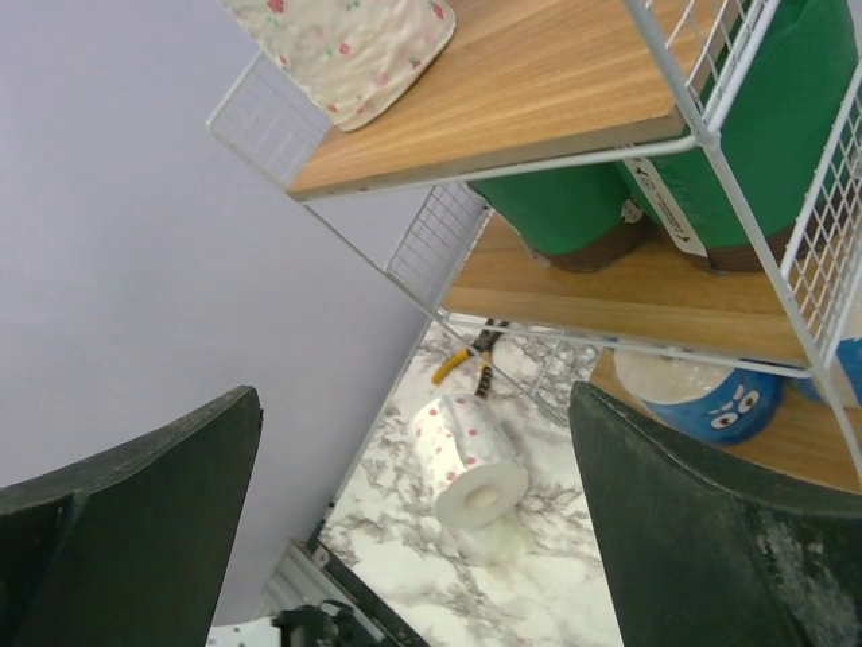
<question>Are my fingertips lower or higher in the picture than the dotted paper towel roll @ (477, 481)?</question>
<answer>higher</answer>
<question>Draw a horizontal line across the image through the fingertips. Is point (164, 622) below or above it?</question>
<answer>below</answer>
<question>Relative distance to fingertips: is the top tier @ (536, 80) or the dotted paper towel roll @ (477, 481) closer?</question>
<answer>the top tier</answer>
